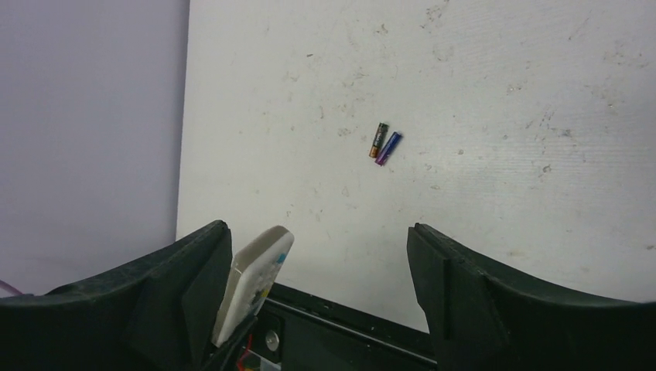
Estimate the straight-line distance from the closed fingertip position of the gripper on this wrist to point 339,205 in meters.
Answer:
0.298

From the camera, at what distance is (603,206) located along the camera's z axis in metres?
0.266

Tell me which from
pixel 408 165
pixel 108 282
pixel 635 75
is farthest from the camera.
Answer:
pixel 408 165

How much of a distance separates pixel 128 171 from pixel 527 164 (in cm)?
70.6

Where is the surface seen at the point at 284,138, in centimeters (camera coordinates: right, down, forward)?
(-6.4, -7.2, 52.5)

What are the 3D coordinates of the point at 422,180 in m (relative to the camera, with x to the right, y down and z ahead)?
(0.107, -0.005, 0.370)

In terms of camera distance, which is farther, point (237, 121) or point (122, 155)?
point (122, 155)

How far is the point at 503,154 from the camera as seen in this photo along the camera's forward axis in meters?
0.316

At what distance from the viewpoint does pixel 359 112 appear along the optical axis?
1.415 ft

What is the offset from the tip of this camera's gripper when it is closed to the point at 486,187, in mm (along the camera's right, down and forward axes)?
(160, -16, 176)

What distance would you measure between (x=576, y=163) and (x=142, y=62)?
2.532 ft

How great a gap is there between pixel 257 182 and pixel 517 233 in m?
0.394

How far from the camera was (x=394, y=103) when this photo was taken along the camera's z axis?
39.7cm

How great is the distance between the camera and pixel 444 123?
35.7cm

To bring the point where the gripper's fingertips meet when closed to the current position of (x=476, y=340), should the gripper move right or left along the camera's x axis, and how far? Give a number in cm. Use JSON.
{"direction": "right", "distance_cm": 4.1}

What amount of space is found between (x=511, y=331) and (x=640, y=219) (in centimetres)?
27.2

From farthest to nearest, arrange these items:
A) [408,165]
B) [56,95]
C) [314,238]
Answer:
[56,95] > [314,238] > [408,165]

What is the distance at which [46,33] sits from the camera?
58.1 cm

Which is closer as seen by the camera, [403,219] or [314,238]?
[403,219]

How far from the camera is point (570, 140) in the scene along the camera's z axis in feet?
0.926

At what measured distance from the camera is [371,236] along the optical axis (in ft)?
1.346

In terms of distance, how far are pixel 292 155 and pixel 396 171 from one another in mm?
180

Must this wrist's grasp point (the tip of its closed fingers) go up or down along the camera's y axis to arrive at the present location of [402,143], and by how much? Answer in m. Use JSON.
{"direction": "up", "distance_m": 0.066}

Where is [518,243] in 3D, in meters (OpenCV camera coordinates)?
(0.176, 0.054, 0.304)

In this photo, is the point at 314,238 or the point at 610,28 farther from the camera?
the point at 314,238

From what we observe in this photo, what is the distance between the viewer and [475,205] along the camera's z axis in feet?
1.088
